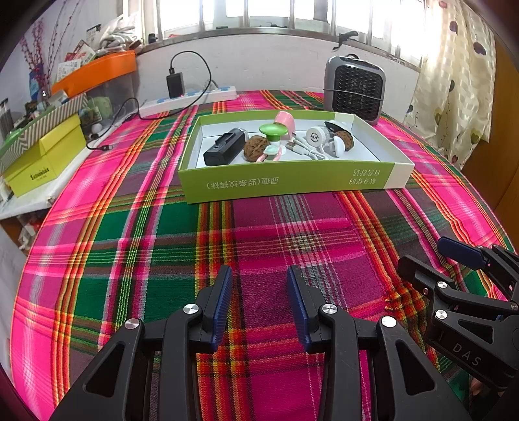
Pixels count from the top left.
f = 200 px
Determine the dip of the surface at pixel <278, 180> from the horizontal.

89 deg.

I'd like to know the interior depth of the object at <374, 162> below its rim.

3 cm.

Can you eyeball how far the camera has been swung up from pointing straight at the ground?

44 deg.

